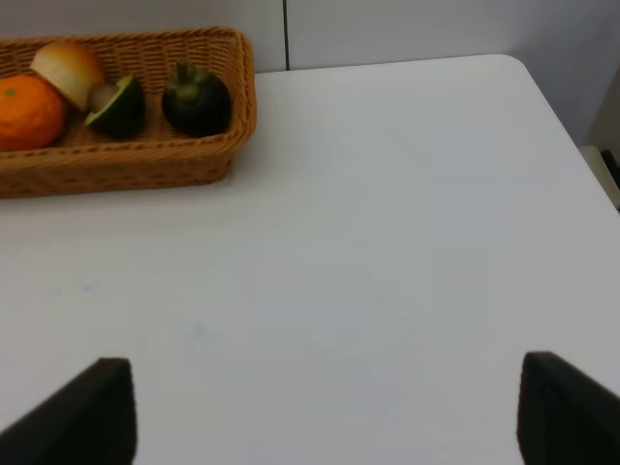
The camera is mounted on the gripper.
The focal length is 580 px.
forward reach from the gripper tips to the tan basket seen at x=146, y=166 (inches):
15.4
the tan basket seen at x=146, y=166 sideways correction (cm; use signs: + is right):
-14.3
